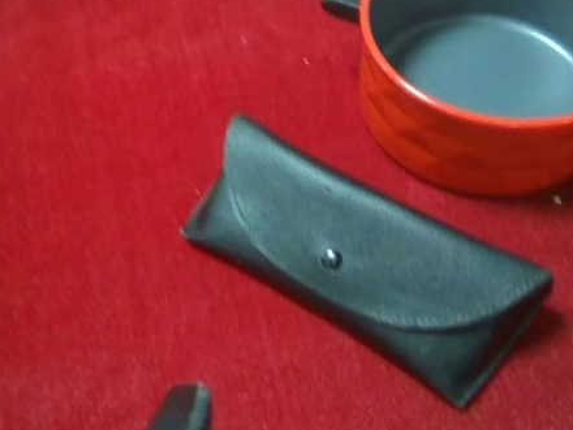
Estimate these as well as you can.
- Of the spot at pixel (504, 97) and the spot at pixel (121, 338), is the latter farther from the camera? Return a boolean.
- false
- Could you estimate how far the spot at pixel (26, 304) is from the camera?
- ~0.396 m
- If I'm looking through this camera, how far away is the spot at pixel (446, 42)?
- ~0.482 m
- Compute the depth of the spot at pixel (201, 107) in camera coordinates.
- ~0.464 m
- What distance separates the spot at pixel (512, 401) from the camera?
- ~0.370 m
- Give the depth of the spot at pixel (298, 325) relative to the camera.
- ~0.390 m
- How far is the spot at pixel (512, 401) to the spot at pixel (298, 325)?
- ~0.102 m
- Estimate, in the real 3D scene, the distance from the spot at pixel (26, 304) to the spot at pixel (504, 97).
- ~0.285 m
